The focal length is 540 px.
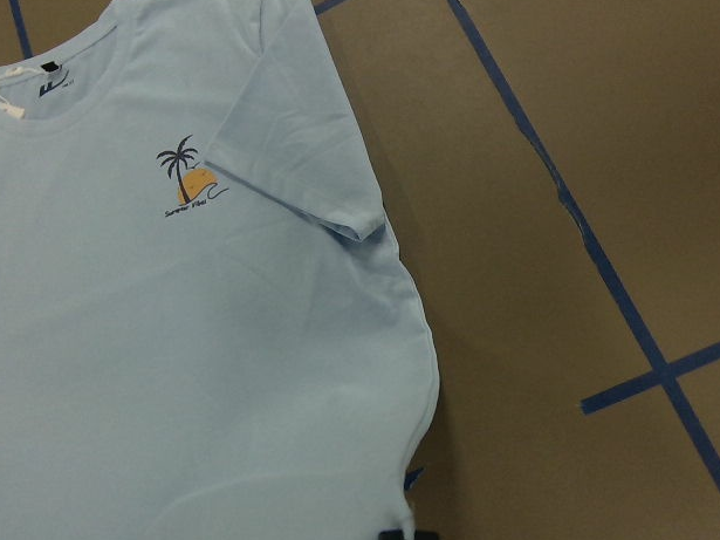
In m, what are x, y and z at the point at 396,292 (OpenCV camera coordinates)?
(0.028, 0.017, 0.418)

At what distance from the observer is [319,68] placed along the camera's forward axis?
1.566 ft

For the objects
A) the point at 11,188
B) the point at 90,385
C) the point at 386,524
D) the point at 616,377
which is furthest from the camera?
the point at 11,188

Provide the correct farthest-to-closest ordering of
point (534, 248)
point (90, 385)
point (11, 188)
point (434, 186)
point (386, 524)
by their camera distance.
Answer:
point (11, 188) → point (90, 385) → point (434, 186) → point (534, 248) → point (386, 524)

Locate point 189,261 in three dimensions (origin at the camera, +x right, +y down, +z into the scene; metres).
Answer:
(-0.146, -0.007, 0.465)

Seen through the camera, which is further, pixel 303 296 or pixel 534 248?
pixel 303 296

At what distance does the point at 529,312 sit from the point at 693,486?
15.0 centimetres

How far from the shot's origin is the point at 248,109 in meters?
0.49

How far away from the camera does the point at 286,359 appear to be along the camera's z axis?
42.6 centimetres

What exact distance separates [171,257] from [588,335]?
34.1 centimetres

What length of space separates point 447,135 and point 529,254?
0.386 ft

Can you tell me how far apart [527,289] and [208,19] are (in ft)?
1.27

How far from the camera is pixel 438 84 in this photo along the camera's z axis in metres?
0.45

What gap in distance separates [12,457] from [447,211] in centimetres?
42.2

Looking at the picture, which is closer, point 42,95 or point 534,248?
point 534,248

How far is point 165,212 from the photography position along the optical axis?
18.92 inches

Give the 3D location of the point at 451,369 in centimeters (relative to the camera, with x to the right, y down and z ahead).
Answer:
(6.7, 7.3, 39.6)

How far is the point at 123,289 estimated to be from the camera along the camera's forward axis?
18.62 inches

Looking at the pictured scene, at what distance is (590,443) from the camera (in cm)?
36.5

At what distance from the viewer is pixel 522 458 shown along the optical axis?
372 mm

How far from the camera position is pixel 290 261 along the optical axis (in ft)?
1.45

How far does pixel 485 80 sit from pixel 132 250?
33.4 cm
